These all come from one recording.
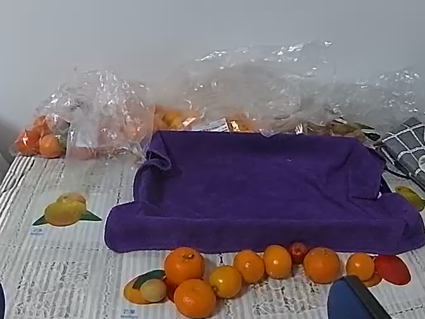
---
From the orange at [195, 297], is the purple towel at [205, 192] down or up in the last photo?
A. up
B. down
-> A
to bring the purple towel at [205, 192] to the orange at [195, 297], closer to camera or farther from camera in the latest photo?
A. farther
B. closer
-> B
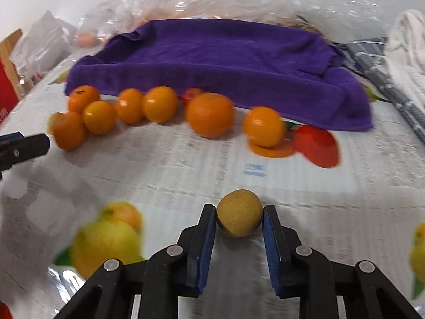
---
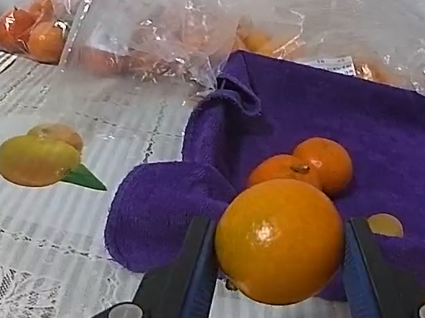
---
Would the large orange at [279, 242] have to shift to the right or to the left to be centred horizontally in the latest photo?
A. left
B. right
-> A
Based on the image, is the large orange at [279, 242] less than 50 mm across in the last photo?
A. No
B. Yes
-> B
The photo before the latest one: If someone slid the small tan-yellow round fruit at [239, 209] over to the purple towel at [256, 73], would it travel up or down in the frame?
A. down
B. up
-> B
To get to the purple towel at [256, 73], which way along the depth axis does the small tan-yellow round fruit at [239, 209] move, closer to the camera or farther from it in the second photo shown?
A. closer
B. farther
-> B
